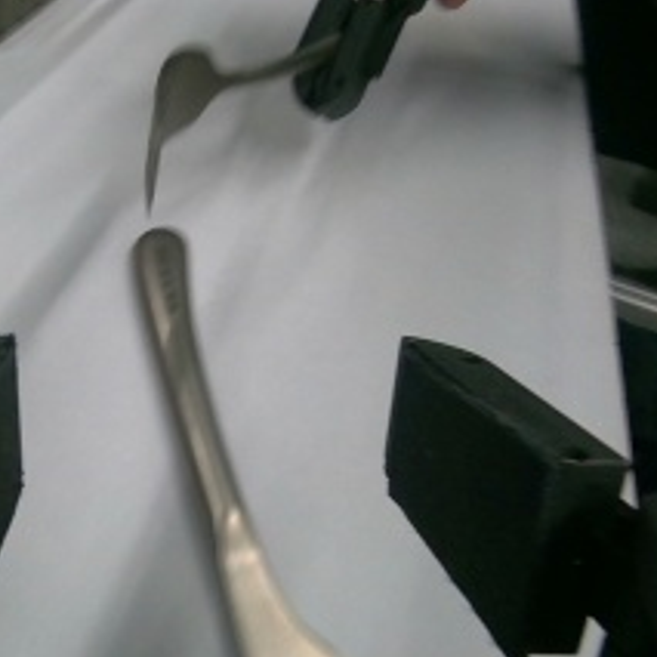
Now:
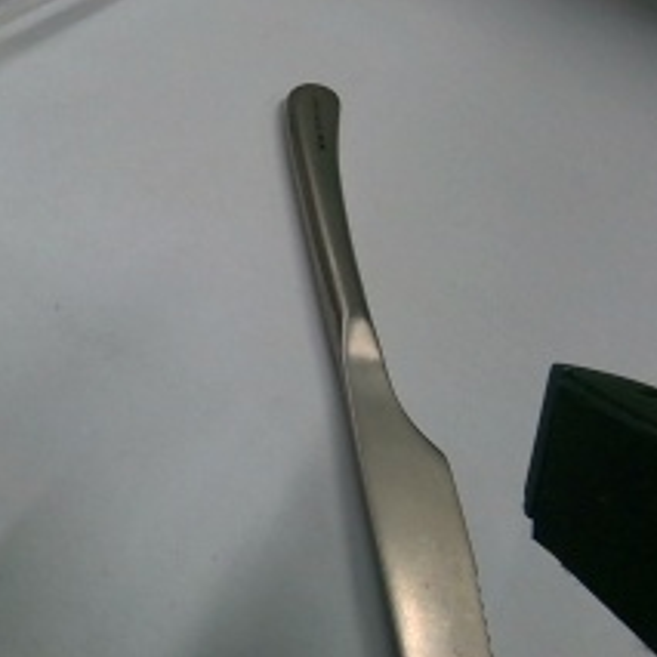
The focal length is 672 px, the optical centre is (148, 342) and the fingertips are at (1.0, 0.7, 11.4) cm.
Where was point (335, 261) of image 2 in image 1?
[202, 452]
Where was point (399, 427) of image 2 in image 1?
[280, 630]
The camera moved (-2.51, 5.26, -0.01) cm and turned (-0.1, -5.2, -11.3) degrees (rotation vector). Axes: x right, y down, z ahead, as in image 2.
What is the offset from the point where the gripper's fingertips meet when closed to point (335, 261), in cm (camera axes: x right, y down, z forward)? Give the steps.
Same point in image 1: (202, 452)
Lens distortion: small
With the camera's turn undone = (202, 452) rotated by (0.1, 5.2, 11.3) degrees = (241, 466)
Parallax in y = 466 - 261 = 205 px
Pixels from centre = 466 - 342 = 124 px
Depth = (focal length · move down - pixels from centre · move ahead) / parallax = (672 · 5.26 - 124 · (-0.01)) / 205 = (3534.72 - (-1.24)) / 205 = 3535.96 / 205 = 17.2 cm
Right of the camera = (x - centre x) · depth / focal length = (335 - 148) · 17.2 / 672 = 4.8 cm
Down from the camera = (y - centre y) · depth / focal length = (261 - 342) · 17.2 / 672 = -2.1 cm
From the fingertips = (right, down, depth) - fingertips = (4.8, -2.1, 17.2) - (1.0, 0.7, 11.4) = (3.8, -2.8, 5.8) cm
Between the fingers? no
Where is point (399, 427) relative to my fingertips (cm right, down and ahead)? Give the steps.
Same point in image 1: (280, 630)
Lens distortion: small
With the camera's turn undone = (280, 630) rotated by (0.1, 5.2, 11.3) degrees = (284, 661)
Parallax in y = 661 - 427 = 234 px
Pixels from centre = 661 - 342 = 319 px
Depth = (focal length · move down - pixels from centre · move ahead) / parallax = (672 · 5.26 - 319 · (-0.01)) / 234 = (3534.72 - (-3.19)) / 234 = 3537.91 / 234 = 15.1 cm
Right of the camera = (x - centre x) · depth / focal length = (399 - 148) · 15.1 / 672 = 5.6 cm
Down from the camera = (y - centre y) · depth / focal length = (427 - 342) · 15.1 / 672 = 1.9 cm
From the fingertips = (right, down, depth) - fingertips = (5.6, 1.9, 15.1) - (1.0, 0.7, 11.4) = (4.6, 1.2, 3.7) cm
Between the fingers? no
